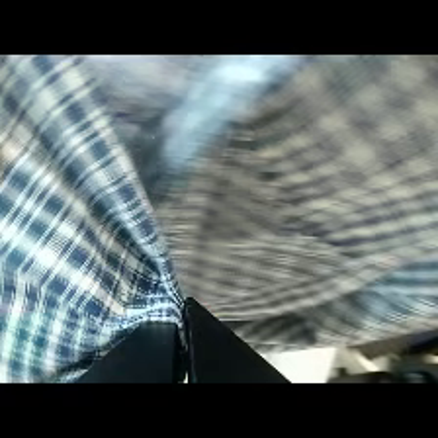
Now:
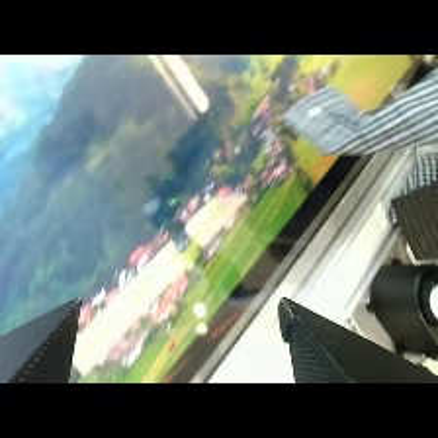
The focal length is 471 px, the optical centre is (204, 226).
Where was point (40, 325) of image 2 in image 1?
on the gripper
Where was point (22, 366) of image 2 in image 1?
on the gripper
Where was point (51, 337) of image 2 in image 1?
on the gripper
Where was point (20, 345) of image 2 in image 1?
on the gripper
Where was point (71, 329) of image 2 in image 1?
on the gripper
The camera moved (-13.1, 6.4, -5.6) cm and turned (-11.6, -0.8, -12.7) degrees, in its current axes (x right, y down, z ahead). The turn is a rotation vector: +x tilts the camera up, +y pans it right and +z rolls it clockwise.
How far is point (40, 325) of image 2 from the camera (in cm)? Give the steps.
Match in image 1: it moves with the camera, so can't triangulate
Estimated depth ≈ 13.4 cm
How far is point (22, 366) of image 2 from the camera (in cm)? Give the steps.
Match in image 1: it moves with the camera, so can't triangulate
Estimated depth ≈ 11.2 cm
